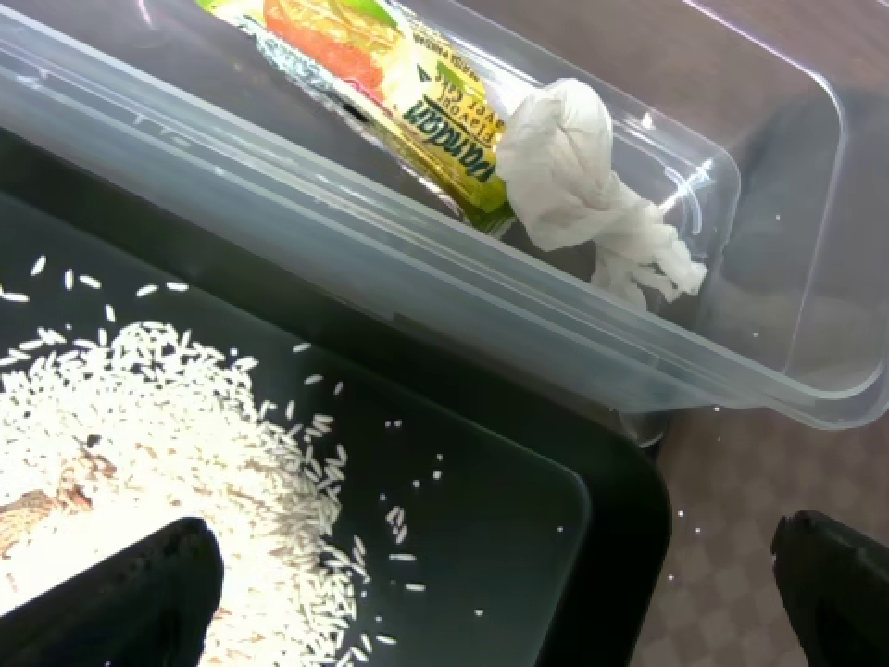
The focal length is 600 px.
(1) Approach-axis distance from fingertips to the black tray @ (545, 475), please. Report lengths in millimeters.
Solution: 104 millimetres
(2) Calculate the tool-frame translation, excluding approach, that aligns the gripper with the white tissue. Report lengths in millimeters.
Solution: Right 26 millimetres, up 25 millimetres
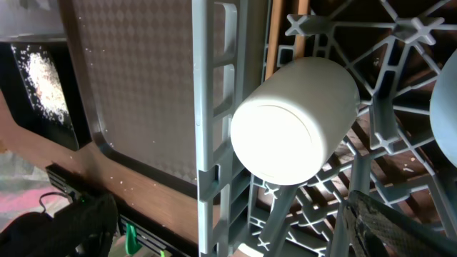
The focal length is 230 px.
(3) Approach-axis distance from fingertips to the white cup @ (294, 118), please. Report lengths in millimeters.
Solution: 36 millimetres
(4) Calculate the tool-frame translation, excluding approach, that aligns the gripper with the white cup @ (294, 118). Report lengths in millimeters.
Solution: Right 34 millimetres, up 27 millimetres
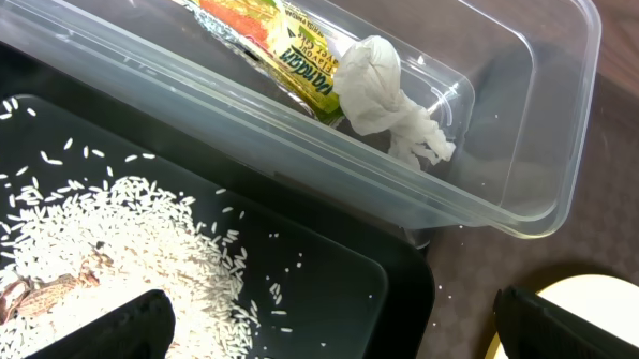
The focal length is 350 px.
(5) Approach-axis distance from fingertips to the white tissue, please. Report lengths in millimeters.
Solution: 121 millimetres
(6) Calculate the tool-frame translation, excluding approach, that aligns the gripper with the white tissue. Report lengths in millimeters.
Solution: Right 26 millimetres, up 25 millimetres
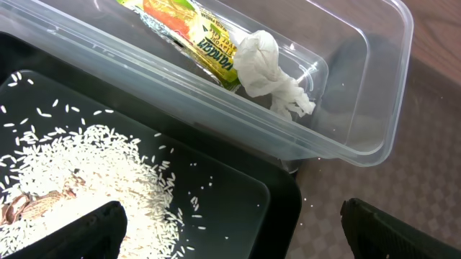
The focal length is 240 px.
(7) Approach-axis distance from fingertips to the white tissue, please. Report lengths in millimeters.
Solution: 121 millimetres
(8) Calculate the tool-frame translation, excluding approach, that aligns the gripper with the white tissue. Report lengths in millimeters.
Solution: Right 26 millimetres, up 25 millimetres
